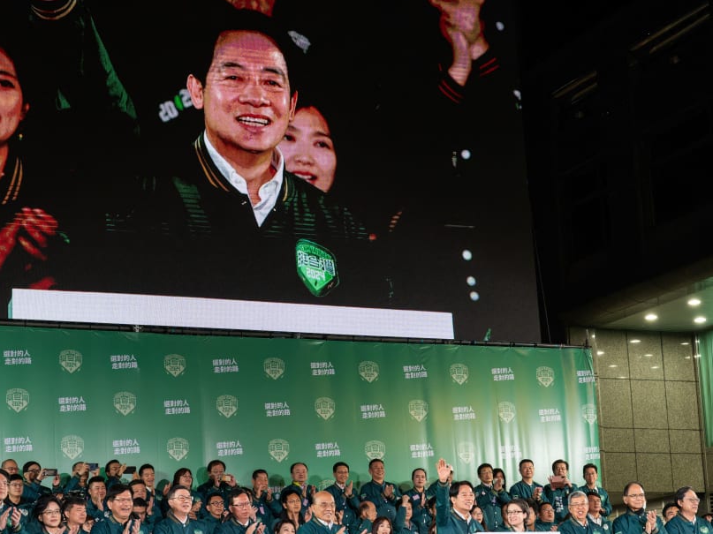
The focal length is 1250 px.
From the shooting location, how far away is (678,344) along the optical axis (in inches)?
923

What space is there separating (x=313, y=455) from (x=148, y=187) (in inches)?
153

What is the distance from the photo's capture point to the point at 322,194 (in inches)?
656

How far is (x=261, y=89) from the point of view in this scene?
16.6 meters

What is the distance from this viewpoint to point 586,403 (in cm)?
1699

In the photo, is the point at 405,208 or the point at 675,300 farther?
the point at 675,300

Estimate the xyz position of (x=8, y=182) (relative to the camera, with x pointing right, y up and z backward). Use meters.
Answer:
(-4.14, 1.01, -14.95)

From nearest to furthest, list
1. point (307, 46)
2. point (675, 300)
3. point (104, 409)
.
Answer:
1. point (104, 409)
2. point (307, 46)
3. point (675, 300)

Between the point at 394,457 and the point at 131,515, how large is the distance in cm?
576

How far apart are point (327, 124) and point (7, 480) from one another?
26.1 feet

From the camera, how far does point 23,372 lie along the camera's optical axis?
46.2 ft

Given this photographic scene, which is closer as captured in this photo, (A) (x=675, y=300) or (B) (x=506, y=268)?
(B) (x=506, y=268)

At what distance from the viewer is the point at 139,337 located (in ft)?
48.7

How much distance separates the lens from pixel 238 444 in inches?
589

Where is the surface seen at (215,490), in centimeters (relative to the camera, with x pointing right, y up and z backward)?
(-147, -233, -1303)

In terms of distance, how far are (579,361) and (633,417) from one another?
5.75 m

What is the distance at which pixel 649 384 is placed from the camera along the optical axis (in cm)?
2286

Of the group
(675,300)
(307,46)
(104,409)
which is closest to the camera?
(104,409)

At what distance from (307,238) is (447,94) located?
124 inches

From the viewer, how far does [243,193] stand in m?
16.2

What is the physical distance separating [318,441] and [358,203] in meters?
3.37

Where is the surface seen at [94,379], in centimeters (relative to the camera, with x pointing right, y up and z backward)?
(-301, -129, -1446)
